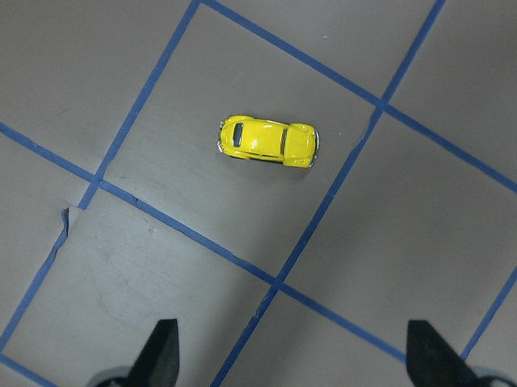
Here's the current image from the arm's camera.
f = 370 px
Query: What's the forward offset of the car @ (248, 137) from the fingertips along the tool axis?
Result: approx. 24.8cm
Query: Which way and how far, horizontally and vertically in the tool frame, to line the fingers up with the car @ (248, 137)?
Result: left by 2.7cm, then up by 9.1cm
